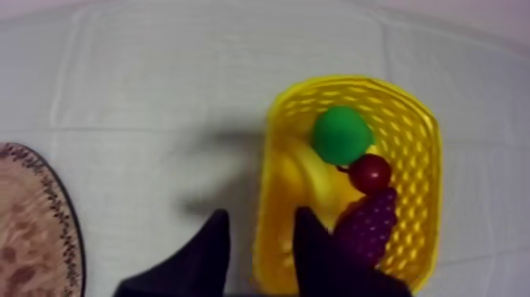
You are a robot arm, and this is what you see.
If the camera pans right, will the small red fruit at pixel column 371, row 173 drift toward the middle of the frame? Yes.
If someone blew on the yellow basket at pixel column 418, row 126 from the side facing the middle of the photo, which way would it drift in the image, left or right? Right.
